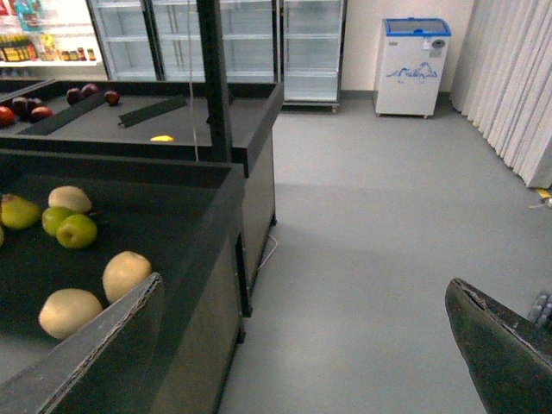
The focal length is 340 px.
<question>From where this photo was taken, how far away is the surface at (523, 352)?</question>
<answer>7.2cm</answer>
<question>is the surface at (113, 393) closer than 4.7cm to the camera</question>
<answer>no</answer>
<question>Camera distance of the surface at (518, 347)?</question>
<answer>7.3cm</answer>
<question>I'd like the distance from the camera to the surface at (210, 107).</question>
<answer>89.3cm</answer>
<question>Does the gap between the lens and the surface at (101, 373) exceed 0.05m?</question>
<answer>yes</answer>
